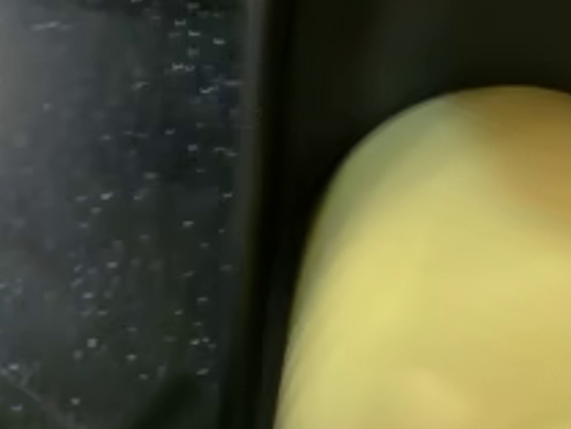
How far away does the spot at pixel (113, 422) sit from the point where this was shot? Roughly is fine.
15 centimeters, roughly.
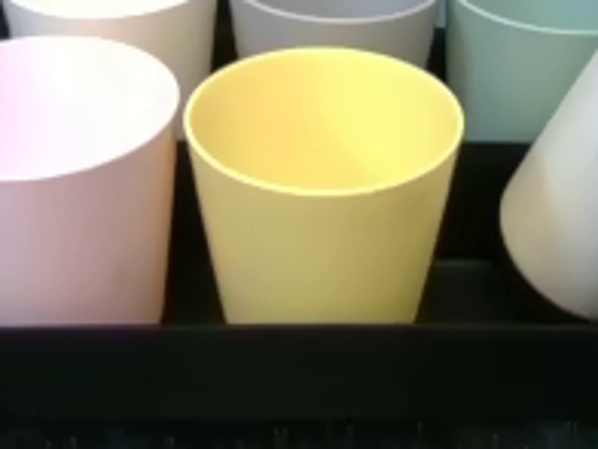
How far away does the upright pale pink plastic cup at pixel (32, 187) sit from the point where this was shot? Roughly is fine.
24 centimeters, roughly.
